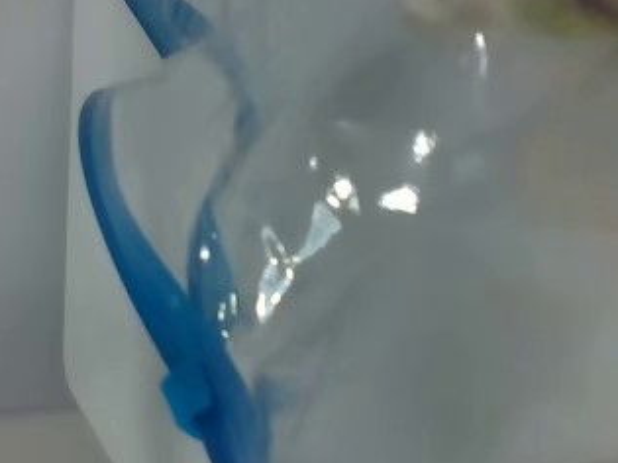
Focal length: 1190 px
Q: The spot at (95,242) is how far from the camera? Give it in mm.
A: The depth is 719 mm.
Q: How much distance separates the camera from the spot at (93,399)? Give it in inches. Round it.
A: 28 in.
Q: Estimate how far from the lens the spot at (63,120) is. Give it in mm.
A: I'd say 813 mm.
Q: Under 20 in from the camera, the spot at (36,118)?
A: No.
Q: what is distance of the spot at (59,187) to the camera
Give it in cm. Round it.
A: Depth: 83 cm.
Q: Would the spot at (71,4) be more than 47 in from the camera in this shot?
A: No.
